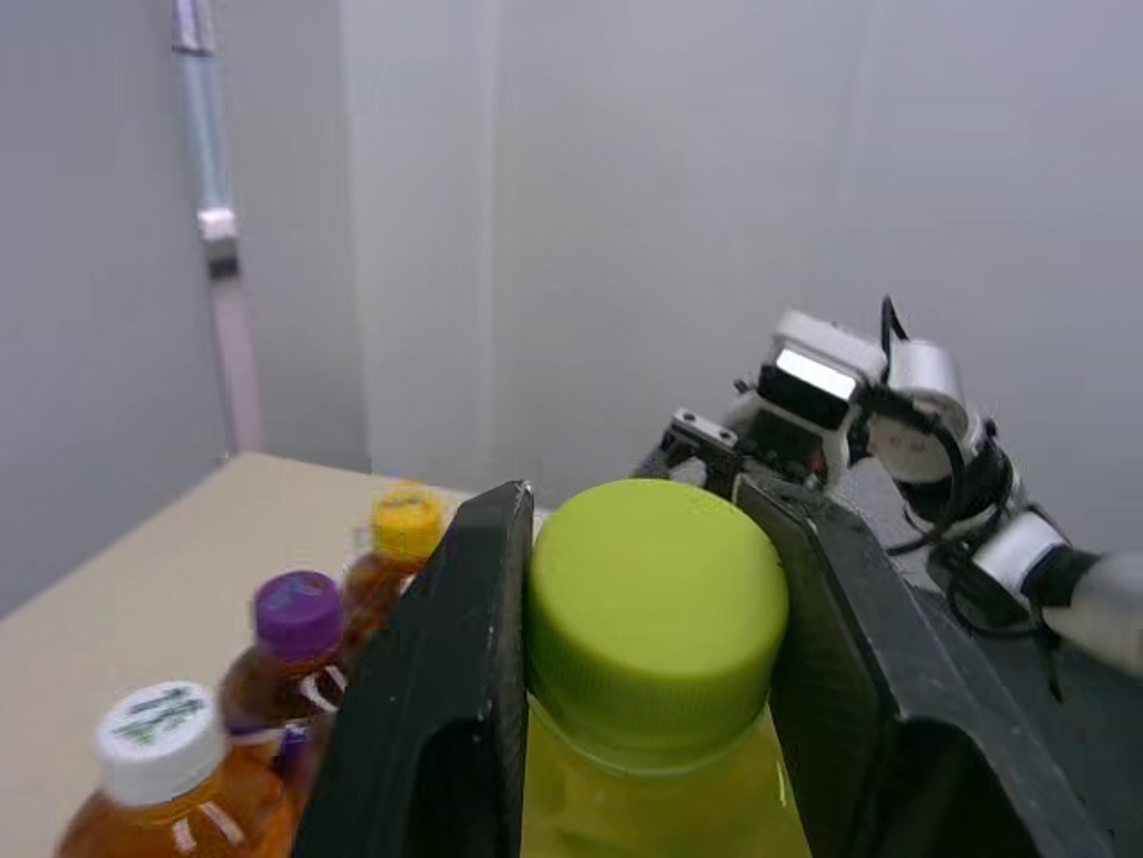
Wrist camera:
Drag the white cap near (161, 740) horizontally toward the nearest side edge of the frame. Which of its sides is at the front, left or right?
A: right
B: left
B

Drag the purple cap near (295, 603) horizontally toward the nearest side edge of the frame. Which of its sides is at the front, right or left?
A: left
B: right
A

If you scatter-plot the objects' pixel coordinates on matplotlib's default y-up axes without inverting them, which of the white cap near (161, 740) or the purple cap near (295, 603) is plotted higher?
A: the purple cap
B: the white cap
B

